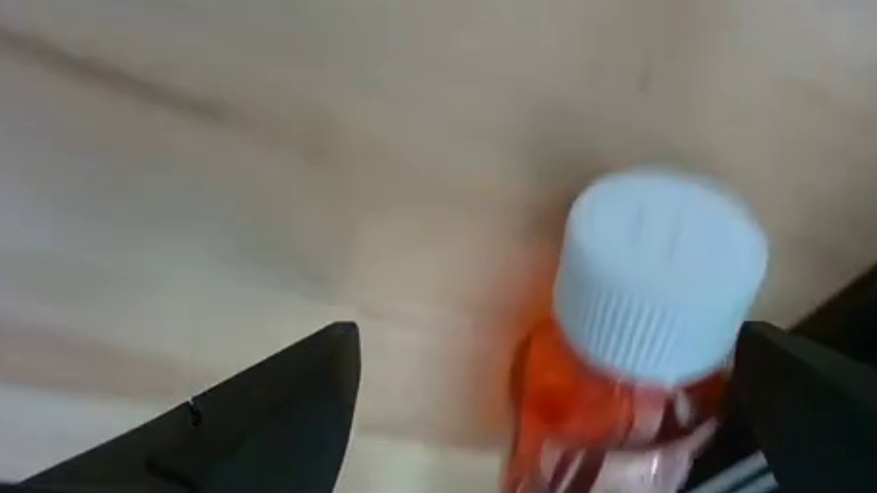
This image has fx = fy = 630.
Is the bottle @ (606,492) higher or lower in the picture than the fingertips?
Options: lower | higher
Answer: lower
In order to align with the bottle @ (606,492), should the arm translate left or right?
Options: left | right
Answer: right
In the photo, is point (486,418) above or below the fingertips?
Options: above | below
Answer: below
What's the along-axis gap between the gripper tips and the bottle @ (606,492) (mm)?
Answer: 6 mm
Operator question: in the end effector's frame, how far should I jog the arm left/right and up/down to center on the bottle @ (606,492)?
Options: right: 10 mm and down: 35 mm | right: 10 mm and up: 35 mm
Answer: right: 10 mm and down: 35 mm
